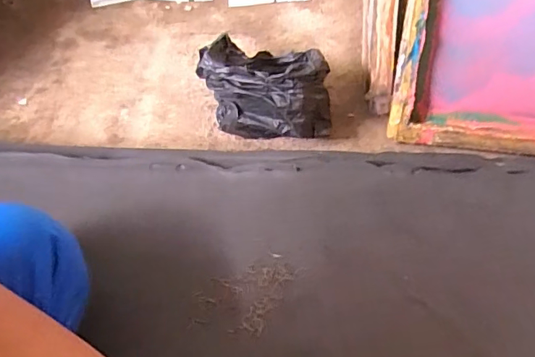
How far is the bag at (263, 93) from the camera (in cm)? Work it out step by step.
Endpoints: (195, 72), (329, 72)
True size ≈ 19.2 cm
Apparent size = 329 − 195 = 134 px
Focal length ≈ 480 px
Depth = focal length × true size / apparent size = 480 × 19.2 / 134 = 68.8 cm
